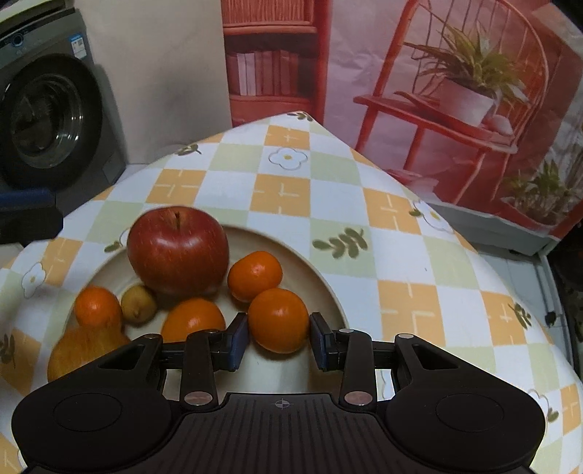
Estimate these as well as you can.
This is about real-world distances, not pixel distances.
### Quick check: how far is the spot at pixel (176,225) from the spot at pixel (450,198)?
0.751 m.

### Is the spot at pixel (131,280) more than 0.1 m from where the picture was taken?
Yes.

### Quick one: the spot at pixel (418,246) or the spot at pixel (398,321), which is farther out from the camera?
The spot at pixel (418,246).

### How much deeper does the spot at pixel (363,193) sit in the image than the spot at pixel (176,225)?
0.110 m.

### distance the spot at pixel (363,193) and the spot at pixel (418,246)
0.079 m.

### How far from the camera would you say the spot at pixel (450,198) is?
0.648 m.

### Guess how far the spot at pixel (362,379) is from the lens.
0.065 m.

